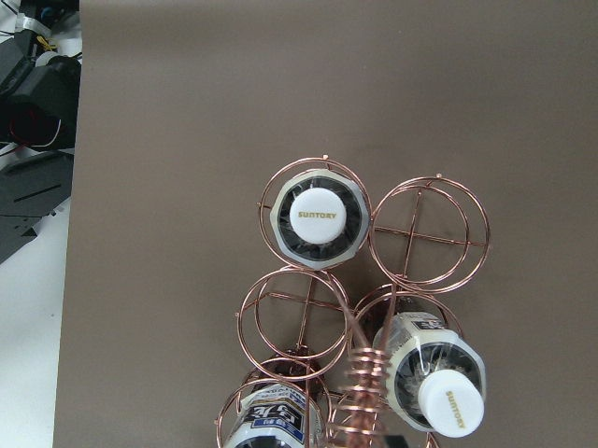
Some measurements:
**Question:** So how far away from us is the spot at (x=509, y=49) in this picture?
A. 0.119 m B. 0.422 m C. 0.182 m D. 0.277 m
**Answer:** B. 0.422 m

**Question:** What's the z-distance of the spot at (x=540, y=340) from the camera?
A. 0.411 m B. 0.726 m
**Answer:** A. 0.411 m

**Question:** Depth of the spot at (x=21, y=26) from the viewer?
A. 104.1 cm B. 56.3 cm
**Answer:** B. 56.3 cm

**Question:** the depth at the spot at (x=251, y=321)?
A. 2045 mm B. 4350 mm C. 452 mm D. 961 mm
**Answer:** C. 452 mm

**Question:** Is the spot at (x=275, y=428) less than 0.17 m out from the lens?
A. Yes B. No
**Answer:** B. No

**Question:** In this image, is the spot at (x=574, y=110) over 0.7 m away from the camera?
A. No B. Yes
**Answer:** A. No

